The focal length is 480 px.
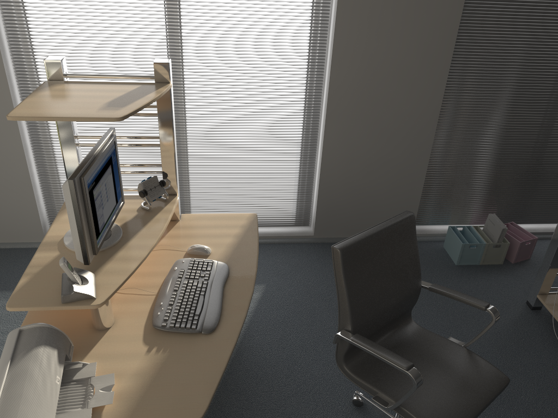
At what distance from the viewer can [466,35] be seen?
317cm

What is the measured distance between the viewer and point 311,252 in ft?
12.0

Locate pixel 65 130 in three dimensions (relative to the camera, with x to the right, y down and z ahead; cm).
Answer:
(-101, -37, 228)

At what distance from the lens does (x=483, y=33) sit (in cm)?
317

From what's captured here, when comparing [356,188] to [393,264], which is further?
[356,188]

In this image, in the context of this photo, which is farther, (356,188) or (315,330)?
(356,188)

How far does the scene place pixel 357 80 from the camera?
318cm

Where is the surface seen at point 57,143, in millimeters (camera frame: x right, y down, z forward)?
(-1492, -442, 3254)

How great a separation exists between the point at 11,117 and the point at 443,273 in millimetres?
2899

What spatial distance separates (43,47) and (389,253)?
2.51 meters

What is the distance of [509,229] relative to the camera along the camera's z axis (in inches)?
150

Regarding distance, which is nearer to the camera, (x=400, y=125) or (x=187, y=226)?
(x=187, y=226)

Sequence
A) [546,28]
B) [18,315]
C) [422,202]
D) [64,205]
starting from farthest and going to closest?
[422,202] > [546,28] > [18,315] > [64,205]

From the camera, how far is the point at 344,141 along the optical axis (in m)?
3.39

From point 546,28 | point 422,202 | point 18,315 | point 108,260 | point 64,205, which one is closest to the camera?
point 108,260

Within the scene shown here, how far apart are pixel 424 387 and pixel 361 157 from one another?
1.87 meters

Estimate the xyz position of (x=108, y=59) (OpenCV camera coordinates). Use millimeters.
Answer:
(-1065, -935, 3022)

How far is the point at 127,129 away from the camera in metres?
3.26

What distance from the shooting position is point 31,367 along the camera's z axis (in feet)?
4.96

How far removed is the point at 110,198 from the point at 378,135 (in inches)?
78.1

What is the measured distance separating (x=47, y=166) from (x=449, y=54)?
281cm

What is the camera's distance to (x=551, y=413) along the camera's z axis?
2.51 metres

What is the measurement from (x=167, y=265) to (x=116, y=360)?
571 millimetres
